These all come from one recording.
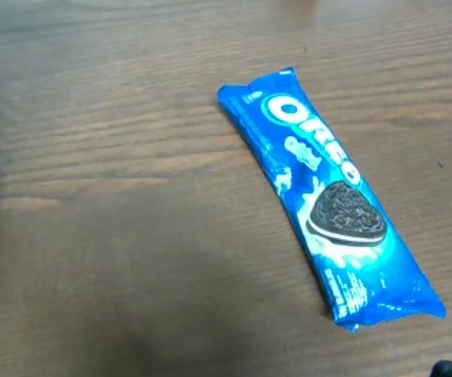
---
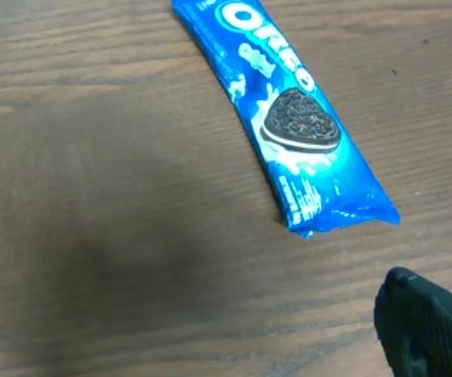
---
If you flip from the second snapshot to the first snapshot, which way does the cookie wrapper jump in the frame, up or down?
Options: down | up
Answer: down
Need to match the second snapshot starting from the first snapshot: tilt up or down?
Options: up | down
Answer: down
